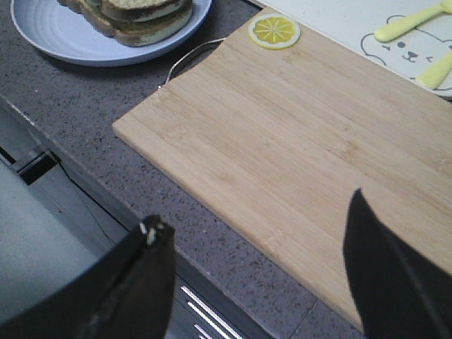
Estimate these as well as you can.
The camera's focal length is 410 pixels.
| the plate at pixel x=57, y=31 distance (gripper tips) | 444 millimetres |
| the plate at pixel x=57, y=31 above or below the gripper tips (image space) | above |
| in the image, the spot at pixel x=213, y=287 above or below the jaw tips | below |
